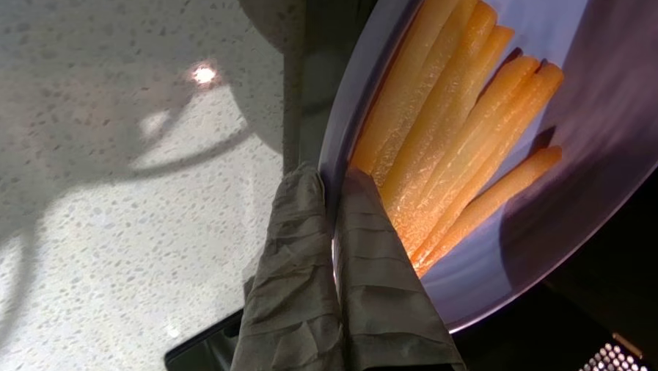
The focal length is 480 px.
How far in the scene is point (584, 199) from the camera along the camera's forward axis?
25.5 cm

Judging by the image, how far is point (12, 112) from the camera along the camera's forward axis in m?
0.168

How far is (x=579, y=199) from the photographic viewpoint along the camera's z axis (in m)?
0.256

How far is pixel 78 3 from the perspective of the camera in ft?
0.539

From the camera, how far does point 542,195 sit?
9.95 inches

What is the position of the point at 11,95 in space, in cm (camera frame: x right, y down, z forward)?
(-11.7, -3.3, 16.5)

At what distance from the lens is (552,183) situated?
0.821ft

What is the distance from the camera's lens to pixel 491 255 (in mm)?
252

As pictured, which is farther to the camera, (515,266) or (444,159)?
(515,266)

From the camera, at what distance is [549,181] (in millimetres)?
249

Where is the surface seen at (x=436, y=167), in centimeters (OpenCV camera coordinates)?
(4.0, -0.6, 18.4)

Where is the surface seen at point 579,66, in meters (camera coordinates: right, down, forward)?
(0.107, -0.051, 0.219)

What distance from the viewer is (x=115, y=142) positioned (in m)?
0.204

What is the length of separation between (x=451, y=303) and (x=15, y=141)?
0.676 ft

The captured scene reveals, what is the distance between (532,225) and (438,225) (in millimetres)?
85

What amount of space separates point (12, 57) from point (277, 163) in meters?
0.148

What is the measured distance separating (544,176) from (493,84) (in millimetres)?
78

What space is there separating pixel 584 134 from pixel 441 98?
0.355 ft

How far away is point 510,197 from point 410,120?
0.297 feet
